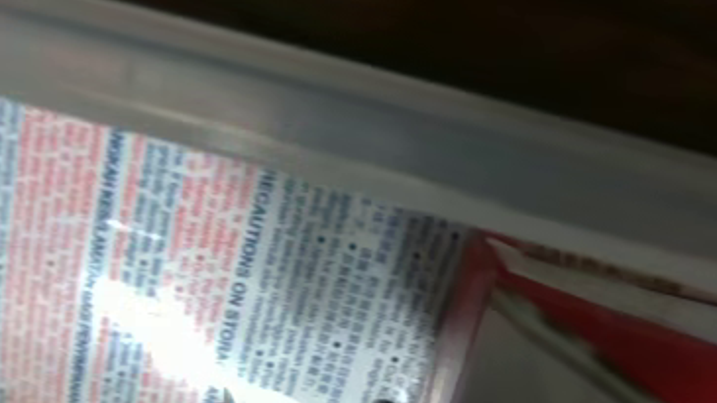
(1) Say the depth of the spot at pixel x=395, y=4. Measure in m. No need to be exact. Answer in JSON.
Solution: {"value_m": 0.13}
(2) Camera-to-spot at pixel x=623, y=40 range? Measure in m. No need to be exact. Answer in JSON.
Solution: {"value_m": 0.13}
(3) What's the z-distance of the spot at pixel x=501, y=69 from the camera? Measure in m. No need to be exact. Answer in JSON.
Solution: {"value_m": 0.13}
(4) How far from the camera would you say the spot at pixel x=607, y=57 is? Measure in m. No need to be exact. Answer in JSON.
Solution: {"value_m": 0.13}
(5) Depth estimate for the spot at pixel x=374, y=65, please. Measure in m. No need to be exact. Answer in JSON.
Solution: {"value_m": 0.13}
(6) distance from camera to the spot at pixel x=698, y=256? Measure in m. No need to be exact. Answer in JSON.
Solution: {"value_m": 0.14}
